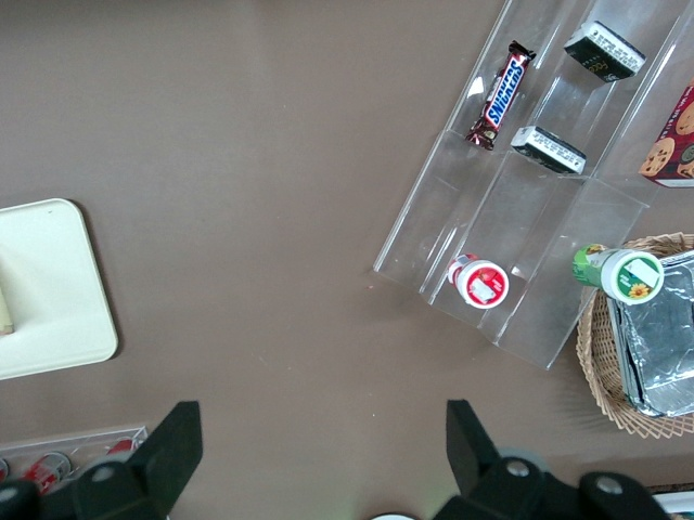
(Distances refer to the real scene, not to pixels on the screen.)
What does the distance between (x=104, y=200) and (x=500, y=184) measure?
1.822ft

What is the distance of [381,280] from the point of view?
24.87 inches

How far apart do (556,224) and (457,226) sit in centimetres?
13.2

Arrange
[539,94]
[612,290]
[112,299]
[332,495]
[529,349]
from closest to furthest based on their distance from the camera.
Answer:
1. [612,290]
2. [529,349]
3. [539,94]
4. [112,299]
5. [332,495]

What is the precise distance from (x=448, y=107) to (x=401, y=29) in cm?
11.8

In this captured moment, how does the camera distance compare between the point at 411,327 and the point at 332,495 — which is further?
the point at 332,495

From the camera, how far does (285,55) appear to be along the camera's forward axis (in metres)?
0.58

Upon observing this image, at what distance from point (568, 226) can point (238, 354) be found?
1.586 feet

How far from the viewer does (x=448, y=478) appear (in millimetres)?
700

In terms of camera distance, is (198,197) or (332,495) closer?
(198,197)

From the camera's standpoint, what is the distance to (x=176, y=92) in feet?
1.92

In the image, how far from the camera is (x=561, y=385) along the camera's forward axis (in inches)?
26.04

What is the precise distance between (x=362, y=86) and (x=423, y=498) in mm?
642

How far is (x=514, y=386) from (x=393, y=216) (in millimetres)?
323

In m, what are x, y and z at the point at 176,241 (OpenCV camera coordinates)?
(-0.255, -0.023, 0.619)

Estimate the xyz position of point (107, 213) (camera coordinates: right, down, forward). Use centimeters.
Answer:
(-34.7, -6.1, 61.2)

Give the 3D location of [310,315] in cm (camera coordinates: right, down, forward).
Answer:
(-6.4, 8.8, 63.9)

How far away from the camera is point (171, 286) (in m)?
0.63

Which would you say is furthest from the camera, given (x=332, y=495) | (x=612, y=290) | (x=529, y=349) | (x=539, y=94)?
(x=332, y=495)

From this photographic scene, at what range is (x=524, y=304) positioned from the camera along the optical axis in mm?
526

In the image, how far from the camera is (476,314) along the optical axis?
0.61m

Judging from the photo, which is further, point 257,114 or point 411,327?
point 411,327

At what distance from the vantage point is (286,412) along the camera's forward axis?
66.4cm
